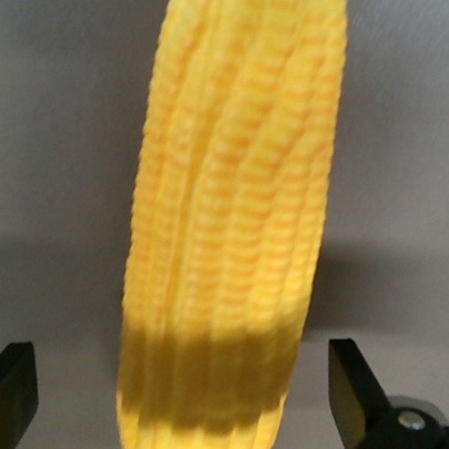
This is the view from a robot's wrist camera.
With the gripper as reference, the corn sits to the right.
